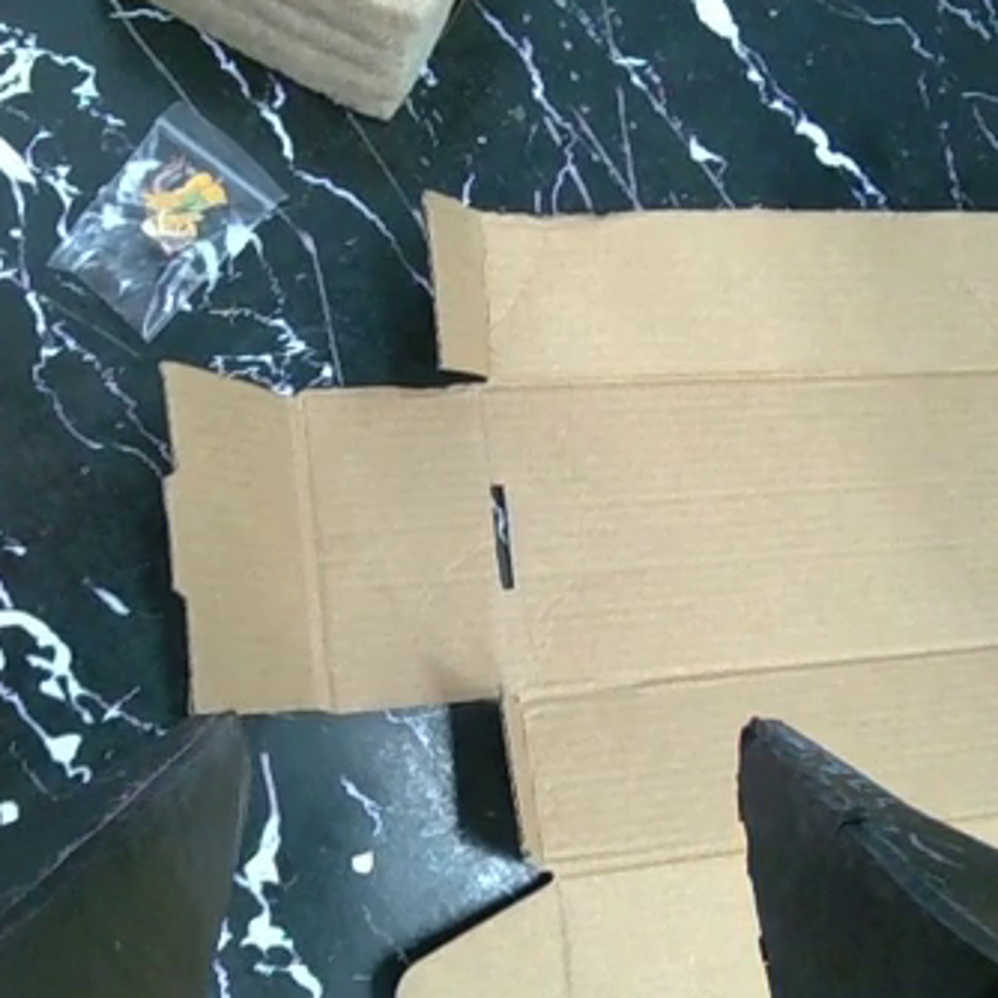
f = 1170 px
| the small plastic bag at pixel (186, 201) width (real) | 4 cm |
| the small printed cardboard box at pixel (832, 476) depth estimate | 36 cm |
